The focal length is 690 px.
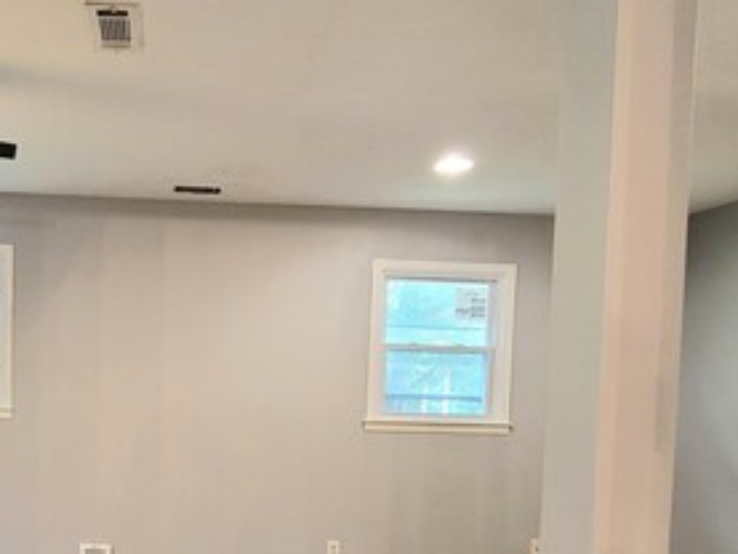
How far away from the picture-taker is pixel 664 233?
1217 millimetres

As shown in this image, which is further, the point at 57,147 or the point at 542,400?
the point at 542,400

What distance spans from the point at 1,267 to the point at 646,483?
3.80 meters

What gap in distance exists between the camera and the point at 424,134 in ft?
10.6

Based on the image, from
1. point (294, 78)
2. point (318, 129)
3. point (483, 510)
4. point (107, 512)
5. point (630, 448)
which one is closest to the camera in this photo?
point (630, 448)

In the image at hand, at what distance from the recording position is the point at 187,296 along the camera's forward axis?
4207 mm

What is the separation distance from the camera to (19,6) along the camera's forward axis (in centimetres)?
188

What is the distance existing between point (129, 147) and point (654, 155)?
252cm

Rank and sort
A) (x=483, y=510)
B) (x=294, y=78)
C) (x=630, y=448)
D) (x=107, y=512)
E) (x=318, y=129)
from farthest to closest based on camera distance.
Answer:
(x=483, y=510), (x=107, y=512), (x=318, y=129), (x=294, y=78), (x=630, y=448)

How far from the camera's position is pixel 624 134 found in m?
1.22

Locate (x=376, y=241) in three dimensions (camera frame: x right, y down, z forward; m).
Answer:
(0.00, -0.20, 4.62)

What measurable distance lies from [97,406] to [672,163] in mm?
3577

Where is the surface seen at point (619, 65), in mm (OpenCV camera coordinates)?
(349, -303, 1232)

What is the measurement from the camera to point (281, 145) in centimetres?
327

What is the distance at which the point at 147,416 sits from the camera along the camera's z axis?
159 inches

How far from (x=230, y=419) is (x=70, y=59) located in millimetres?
2549

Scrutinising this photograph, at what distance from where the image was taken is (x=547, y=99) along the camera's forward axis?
9.42ft

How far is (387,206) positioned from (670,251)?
3409 millimetres

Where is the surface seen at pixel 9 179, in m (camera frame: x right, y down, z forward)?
(-2.01, -0.56, 3.62)

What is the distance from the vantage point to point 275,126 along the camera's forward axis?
119 inches

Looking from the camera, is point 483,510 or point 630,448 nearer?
point 630,448

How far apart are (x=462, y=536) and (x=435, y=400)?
0.90 metres

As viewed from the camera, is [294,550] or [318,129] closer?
[318,129]
